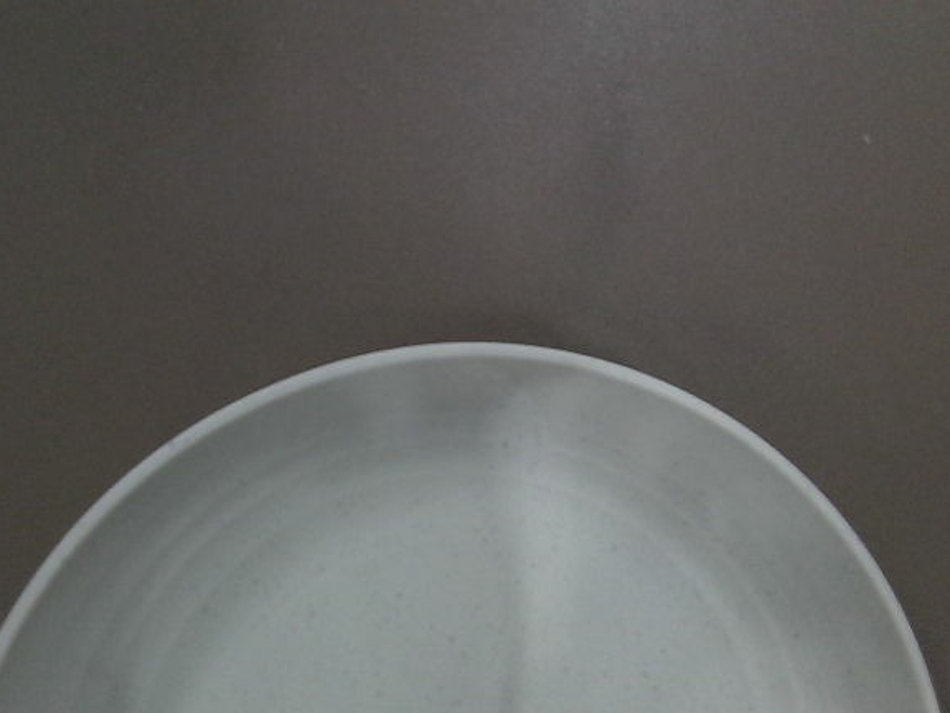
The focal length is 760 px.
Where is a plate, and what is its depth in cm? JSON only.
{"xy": [495, 561], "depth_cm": 17.5}
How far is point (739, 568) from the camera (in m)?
0.175
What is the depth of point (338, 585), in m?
0.171
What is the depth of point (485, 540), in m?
0.175
